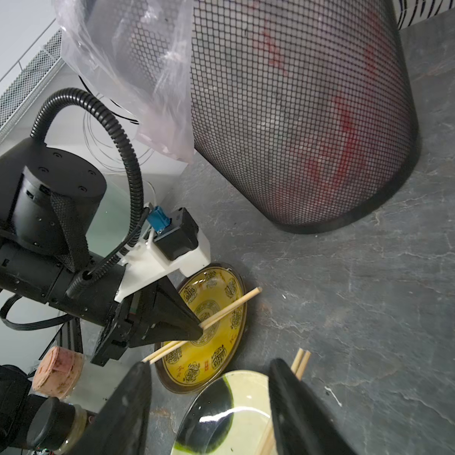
**Question:** how far till the fingertips are even with the packaging at (126, 41)
**Answer:** approx. 4.9 inches

**Question:** Should the hand be moved left or right to match up with the packaging at (126, 41)?
**Answer:** left

**Question:** Need the left-right offset of the stick at (174, 345) wrt the fingertips.
**Answer:** 1.6 inches left

**Question:** To center the gripper's aim on the packaging at (126, 41), which vertical direction in the camera picture?
**Answer:** up

